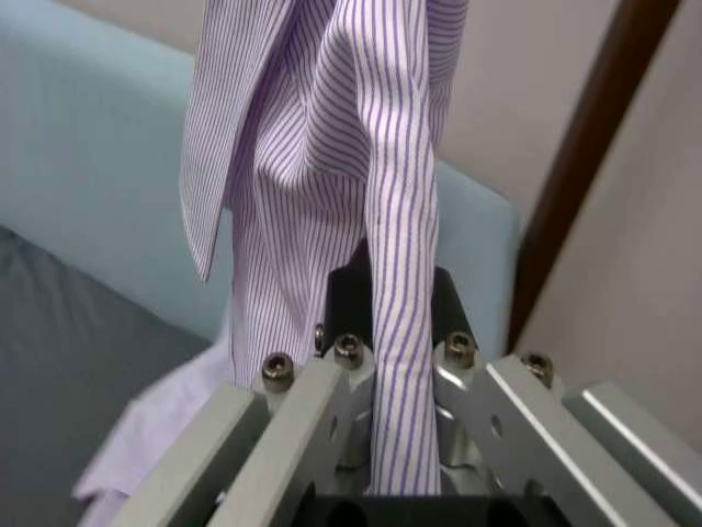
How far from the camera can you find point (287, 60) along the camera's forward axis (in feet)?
0.515

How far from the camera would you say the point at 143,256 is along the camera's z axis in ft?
2.195

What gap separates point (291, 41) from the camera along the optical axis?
0.155 m

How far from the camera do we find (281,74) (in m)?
0.159

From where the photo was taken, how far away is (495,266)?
0.461 meters

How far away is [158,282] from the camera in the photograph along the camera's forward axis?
0.670m
